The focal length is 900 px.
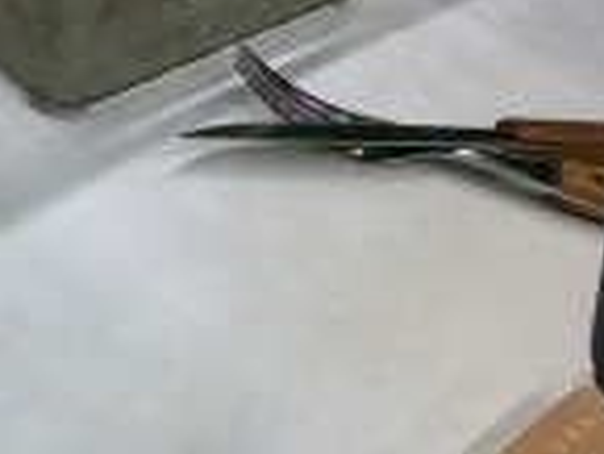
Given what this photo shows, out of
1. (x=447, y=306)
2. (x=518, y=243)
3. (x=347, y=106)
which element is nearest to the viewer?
(x=447, y=306)

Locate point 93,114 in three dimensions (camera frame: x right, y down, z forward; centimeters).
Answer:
(-6.1, -3.3, 25.7)

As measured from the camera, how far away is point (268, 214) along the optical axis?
24.8cm

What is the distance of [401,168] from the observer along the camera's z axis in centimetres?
28.1

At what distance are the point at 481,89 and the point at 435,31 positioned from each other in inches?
1.42

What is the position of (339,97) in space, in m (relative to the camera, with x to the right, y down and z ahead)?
(0.012, -0.043, 0.299)

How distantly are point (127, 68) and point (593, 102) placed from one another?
0.581 feet

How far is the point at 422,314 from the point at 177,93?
3.94 inches

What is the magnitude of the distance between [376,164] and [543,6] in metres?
0.155

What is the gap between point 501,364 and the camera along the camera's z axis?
0.234 m

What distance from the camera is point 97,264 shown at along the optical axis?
21.8 cm

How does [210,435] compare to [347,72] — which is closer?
[210,435]

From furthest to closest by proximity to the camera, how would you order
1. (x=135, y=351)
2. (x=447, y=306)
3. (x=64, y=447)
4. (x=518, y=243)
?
(x=518, y=243) > (x=447, y=306) > (x=135, y=351) > (x=64, y=447)

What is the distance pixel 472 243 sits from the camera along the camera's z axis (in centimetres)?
26.4

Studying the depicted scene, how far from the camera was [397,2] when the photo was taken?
35.9 centimetres

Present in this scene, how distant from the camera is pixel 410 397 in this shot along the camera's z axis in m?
0.218

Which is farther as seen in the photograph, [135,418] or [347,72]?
[347,72]

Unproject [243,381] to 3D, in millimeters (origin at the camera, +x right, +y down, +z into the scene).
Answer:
(-14, 34, 206)

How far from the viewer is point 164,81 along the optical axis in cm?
27.8

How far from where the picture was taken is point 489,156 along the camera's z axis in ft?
0.935

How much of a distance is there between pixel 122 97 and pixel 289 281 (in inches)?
3.14

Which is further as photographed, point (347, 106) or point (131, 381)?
point (347, 106)

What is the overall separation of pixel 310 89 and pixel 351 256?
7.5 centimetres
